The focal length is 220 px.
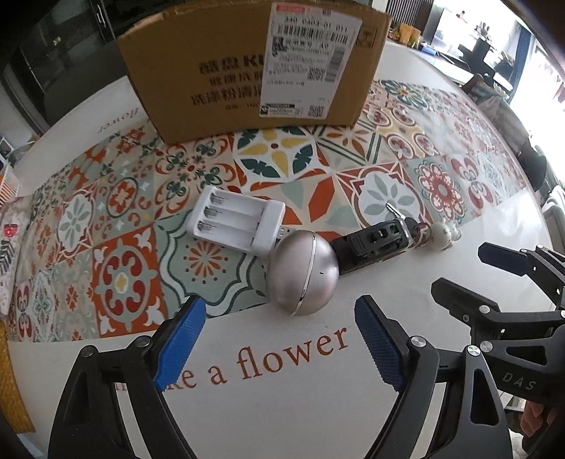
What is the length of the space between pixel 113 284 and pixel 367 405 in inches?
10.38

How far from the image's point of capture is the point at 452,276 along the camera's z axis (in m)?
0.174

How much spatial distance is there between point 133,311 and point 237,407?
0.413ft

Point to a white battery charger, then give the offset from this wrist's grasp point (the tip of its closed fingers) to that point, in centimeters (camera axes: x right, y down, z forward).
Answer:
(237, 221), offset (-3.6, -5.1, 5.1)

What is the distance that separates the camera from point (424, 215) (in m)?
0.196

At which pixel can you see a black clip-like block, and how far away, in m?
(376, 243), 0.135 m

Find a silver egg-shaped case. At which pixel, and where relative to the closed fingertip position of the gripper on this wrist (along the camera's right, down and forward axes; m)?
[303,272], offset (0.016, -0.013, 0.015)

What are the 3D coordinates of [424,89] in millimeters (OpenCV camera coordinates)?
(310, -322, 301)

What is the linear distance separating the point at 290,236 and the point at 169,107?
0.177 metres

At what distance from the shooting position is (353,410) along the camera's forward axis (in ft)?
0.445

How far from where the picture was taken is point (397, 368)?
62mm

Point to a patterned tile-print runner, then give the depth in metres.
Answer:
[117,226], 0.187 metres

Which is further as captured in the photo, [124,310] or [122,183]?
[122,183]

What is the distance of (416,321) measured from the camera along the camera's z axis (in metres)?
0.161

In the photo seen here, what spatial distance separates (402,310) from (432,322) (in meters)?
0.040

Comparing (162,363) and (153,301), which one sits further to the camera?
(153,301)

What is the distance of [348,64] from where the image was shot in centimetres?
14.6

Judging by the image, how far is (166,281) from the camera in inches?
6.74

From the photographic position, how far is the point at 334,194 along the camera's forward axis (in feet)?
0.657

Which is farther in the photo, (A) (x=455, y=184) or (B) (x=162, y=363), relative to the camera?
(A) (x=455, y=184)

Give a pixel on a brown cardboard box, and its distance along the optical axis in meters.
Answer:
(254, 71), 0.150 meters

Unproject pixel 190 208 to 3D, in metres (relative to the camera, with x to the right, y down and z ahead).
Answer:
(-0.085, -0.030, 0.194)
